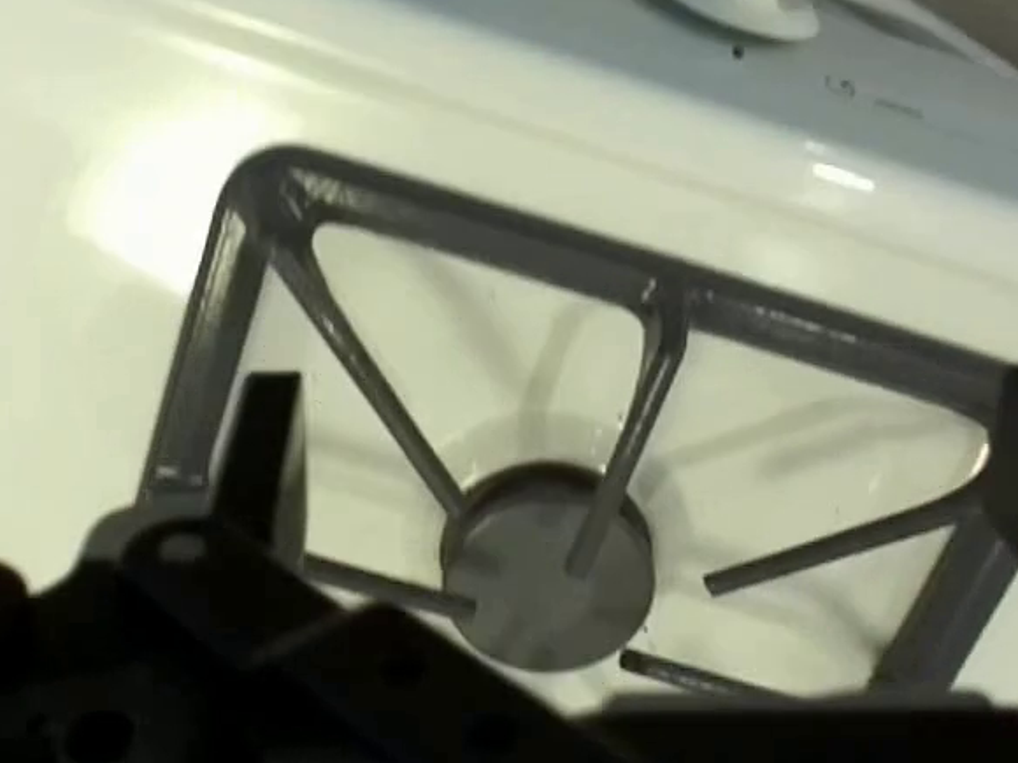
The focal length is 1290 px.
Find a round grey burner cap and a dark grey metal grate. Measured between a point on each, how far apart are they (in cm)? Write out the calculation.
Round grey burner cap: at (557, 621), depth ≈ 41.4 cm
Dark grey metal grate: at (301, 192), depth ≈ 36.2 cm
Difference in the image plane ≈ 15.7 cm
Depth difference = 41.4 − 36.2 = 5.2 cm
Straight-line distance = √(difference in the image plane² + depth difference²) = √(15.7² + 5.2²) = 16.5 cm
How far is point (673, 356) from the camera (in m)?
0.36
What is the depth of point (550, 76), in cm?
34.5
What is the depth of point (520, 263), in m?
0.36
